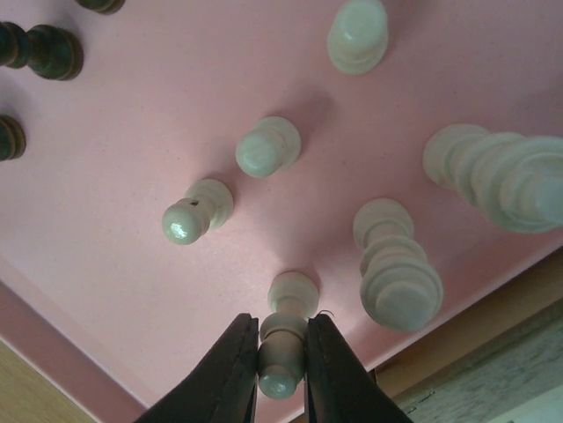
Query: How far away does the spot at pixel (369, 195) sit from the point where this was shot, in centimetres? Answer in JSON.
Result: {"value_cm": 10.6}
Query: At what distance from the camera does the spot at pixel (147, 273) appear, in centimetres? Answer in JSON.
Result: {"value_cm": 12.9}
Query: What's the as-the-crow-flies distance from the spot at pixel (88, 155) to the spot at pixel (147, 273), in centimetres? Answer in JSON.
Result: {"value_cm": 4.7}
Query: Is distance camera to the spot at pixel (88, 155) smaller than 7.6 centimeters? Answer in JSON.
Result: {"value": false}
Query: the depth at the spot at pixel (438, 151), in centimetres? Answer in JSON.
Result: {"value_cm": 9.1}
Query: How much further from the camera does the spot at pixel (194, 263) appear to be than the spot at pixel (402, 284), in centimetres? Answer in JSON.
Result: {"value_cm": 6.1}
